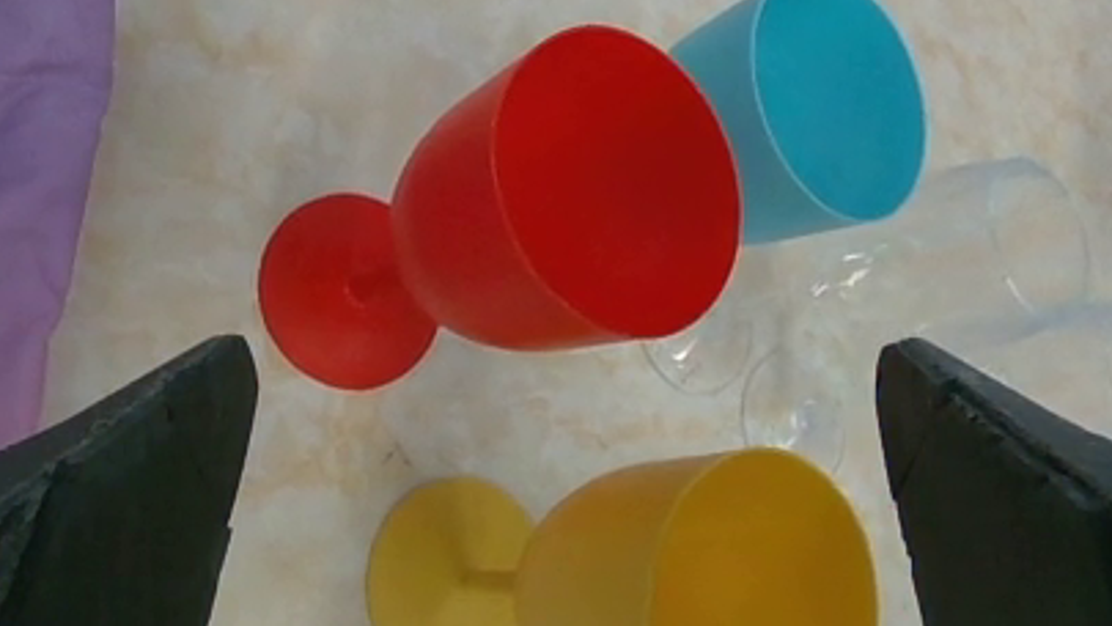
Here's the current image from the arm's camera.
**Question:** Would a person carrying the red disc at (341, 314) over to the red cup have to move it toward the right or the left side of the photo? Answer in JSON.
**Answer:** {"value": "right"}

**Question:** The red cup wider than 20 cm? Answer in JSON.
**Answer:** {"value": false}

**Question:** Given the red cup, is the red disc down or up from it in the picture? Answer in JSON.
**Answer:** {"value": "down"}

